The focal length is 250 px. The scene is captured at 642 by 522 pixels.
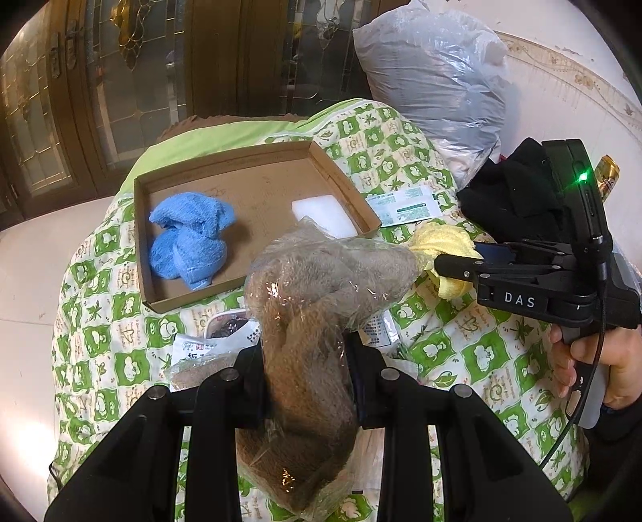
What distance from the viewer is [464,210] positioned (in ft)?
1.02

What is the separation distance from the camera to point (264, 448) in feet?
0.23

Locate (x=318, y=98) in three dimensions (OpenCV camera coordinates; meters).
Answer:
(0.040, -0.786, 0.987)

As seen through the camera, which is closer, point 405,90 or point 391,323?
point 391,323

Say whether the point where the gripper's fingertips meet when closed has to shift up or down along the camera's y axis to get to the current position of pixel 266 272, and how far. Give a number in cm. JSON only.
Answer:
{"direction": "up", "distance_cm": 3.1}

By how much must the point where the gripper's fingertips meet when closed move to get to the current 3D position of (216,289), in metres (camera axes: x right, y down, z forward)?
(-0.097, -0.008, 0.111)

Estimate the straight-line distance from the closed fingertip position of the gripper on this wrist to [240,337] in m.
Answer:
0.09

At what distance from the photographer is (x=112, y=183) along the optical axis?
96.5 cm

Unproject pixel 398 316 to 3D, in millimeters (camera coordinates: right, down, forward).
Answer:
(103, 62, 271)

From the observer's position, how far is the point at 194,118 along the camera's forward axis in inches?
22.73

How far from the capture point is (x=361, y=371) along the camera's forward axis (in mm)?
82

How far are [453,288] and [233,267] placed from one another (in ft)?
0.74

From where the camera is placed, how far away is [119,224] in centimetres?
27.1

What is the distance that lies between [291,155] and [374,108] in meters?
0.20

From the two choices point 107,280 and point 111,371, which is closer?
point 111,371

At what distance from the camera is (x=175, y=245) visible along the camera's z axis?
9.40 inches

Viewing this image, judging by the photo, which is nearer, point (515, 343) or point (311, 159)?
point (515, 343)

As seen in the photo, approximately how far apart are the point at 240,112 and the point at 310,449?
124.5 cm

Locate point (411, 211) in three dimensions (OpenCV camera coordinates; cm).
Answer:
(15.4, -7.9, 34.8)

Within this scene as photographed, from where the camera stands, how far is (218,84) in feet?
2.77

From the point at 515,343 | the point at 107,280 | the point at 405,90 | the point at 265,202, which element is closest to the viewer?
the point at 515,343

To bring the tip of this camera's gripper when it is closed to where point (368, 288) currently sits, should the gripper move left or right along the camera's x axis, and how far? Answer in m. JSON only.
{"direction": "right", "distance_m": 0.027}

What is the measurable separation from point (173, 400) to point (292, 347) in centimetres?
4.9

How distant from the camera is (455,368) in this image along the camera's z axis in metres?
0.19

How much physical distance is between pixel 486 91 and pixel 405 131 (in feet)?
0.74

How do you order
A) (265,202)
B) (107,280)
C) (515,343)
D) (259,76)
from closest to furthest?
1. (515,343)
2. (107,280)
3. (265,202)
4. (259,76)

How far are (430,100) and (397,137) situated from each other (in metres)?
0.15
